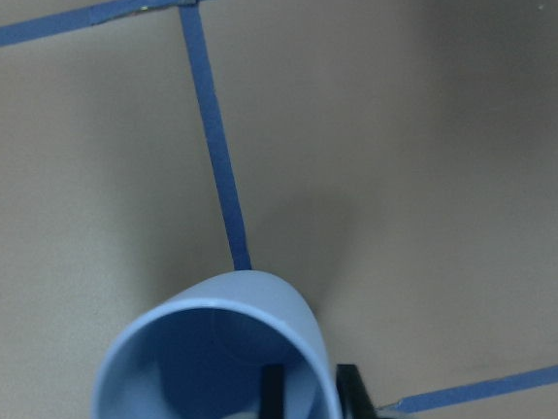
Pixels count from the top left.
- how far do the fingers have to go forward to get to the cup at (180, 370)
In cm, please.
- approximately 2.8 centimetres
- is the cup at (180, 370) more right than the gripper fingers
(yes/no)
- no
